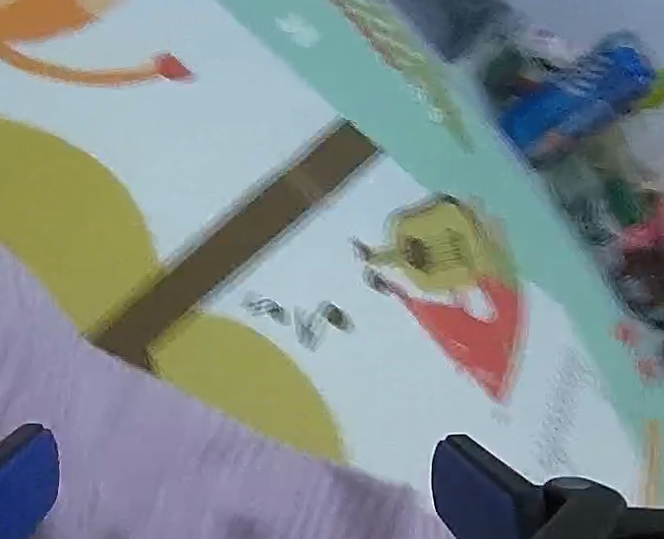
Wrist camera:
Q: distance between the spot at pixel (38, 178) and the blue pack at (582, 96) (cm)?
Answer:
49 cm
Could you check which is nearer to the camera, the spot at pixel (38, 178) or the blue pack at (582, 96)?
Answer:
The spot at pixel (38, 178)
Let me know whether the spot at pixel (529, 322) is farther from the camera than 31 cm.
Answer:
Yes
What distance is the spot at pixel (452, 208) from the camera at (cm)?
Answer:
54 cm
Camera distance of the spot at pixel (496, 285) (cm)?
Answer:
53 cm
